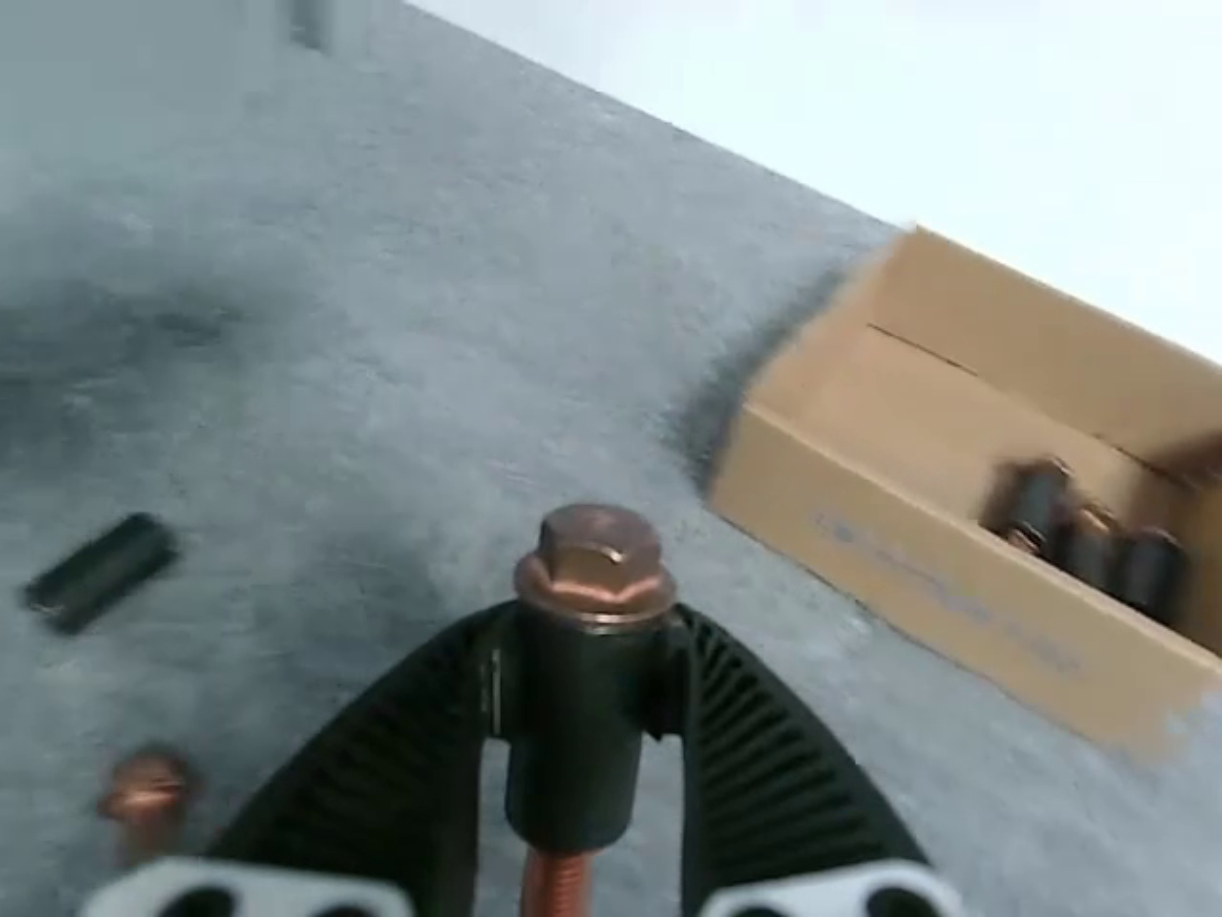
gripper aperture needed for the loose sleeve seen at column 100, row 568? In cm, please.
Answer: 1.7 cm
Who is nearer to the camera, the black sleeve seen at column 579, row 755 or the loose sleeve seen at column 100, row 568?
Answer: the black sleeve
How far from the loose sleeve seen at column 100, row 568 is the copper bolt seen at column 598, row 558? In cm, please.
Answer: 17.5 cm
